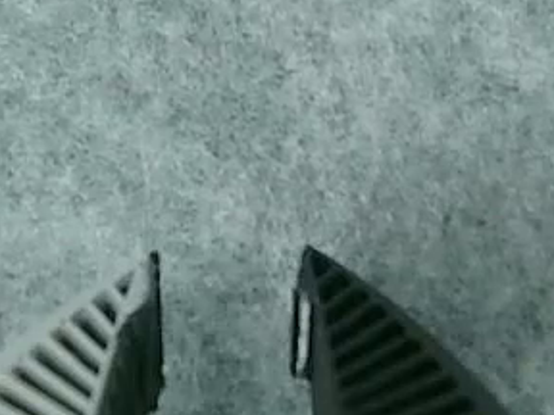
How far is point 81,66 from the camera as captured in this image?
16.1cm

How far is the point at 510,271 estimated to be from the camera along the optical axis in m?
0.174

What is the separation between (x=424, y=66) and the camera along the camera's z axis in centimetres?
17.0

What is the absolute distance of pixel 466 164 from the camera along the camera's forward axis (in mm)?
172

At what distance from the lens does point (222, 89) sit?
16.4 cm

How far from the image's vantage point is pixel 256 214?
0.541 ft

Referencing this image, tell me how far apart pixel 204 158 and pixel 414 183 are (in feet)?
0.134

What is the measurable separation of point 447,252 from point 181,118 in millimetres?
57

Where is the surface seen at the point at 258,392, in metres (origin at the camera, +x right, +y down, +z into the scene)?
(-0.003, 0.035, 0.166)

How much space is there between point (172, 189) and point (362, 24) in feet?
0.160

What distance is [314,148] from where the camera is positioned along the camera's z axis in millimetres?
167

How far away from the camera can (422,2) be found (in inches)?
6.71

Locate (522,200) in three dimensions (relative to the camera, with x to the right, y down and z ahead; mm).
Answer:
(48, -1, 174)

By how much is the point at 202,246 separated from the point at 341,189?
0.029m

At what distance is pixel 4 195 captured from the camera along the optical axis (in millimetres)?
159

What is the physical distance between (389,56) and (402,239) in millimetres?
35

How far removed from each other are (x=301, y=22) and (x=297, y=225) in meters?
0.039

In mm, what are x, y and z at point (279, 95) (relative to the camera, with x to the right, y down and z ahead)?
(1, -21, 166)
